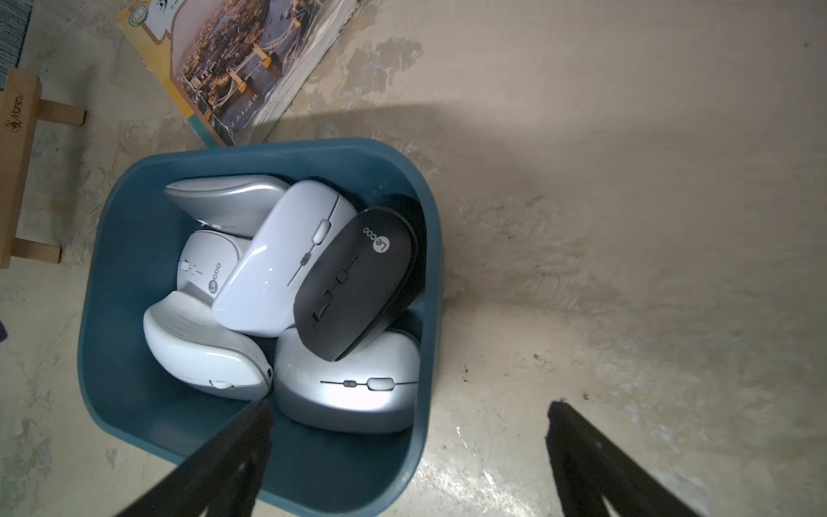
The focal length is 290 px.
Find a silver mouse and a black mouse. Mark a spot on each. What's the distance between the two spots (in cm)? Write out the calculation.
Silver mouse: at (354, 393), depth ≈ 17.0 cm
Black mouse: at (363, 282), depth ≈ 16.0 cm
Difference across the image ≈ 6.2 cm
Depth difference = 17.0 - 16.0 = 1.0 cm
Distance = sqrt(difference across the image^2 + depth difference^2) = sqrt(6.2^2 + 1.0^2) = 6.3 cm
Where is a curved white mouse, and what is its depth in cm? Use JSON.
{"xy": [213, 250], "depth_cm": 21.5}
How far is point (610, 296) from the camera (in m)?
0.157
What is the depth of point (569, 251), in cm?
16.6
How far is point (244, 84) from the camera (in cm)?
24.9
